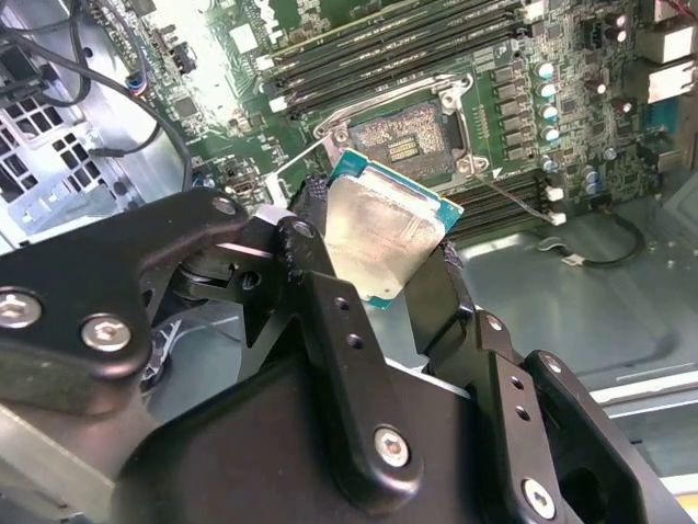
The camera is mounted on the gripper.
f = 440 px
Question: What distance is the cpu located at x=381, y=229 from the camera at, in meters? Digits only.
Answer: 0.145

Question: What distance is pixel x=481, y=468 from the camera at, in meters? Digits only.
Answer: 0.075

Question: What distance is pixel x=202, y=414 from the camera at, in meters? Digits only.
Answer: 0.061

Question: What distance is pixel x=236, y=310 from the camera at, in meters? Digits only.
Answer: 0.378

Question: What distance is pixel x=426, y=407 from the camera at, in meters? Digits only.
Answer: 0.083

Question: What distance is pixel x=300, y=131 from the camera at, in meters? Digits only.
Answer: 0.280

